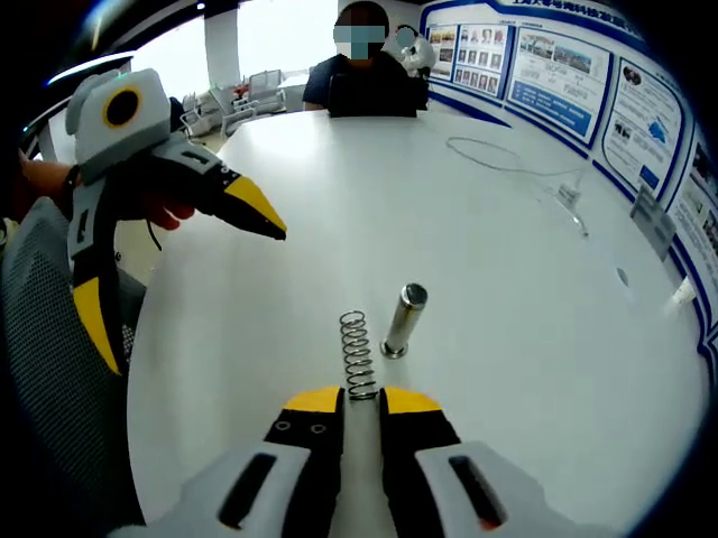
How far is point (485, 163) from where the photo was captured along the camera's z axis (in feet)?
1.125

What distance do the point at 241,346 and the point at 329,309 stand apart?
0.210ft

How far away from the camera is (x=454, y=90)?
2.416 m

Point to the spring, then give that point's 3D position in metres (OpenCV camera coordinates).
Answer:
(356,349), at (-0.004, 0.044, 0.138)

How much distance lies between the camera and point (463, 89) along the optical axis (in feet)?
7.344

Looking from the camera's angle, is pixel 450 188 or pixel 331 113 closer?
pixel 450 188

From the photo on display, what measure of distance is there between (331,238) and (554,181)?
0.506m

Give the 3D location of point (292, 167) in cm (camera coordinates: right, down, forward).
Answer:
(-9.6, -14.7, 28.5)

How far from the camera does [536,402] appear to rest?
111 mm

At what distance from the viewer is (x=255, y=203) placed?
122mm

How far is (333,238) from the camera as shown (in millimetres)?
198

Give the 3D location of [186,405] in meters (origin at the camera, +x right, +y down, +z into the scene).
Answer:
(-0.113, 0.083, 0.102)

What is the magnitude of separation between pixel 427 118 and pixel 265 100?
2688mm

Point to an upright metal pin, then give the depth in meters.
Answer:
(403,318), 0.101 meters

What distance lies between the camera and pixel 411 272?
0.177 m

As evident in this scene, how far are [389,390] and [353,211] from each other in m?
0.169

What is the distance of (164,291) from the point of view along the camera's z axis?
154 mm

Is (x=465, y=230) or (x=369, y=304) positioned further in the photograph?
(x=465, y=230)

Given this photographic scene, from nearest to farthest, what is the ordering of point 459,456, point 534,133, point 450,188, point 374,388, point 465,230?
point 459,456 → point 374,388 → point 465,230 → point 450,188 → point 534,133
